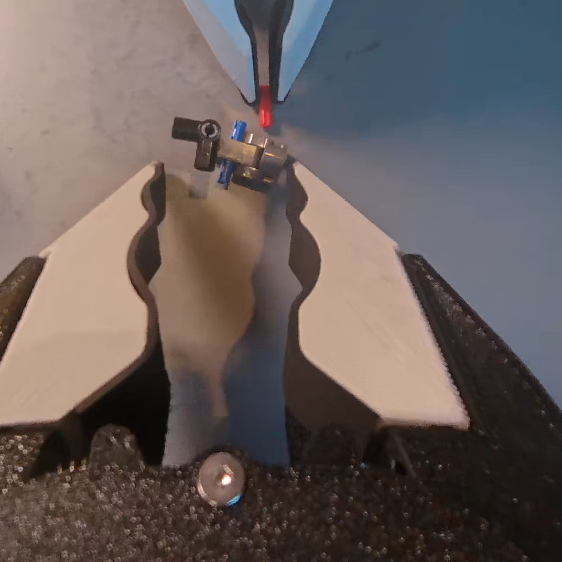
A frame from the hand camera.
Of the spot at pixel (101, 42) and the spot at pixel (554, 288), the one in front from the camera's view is the spot at pixel (101, 42).
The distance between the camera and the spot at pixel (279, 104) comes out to 15 cm.
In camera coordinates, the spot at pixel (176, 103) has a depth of 15 cm.
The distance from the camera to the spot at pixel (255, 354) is 16 cm.
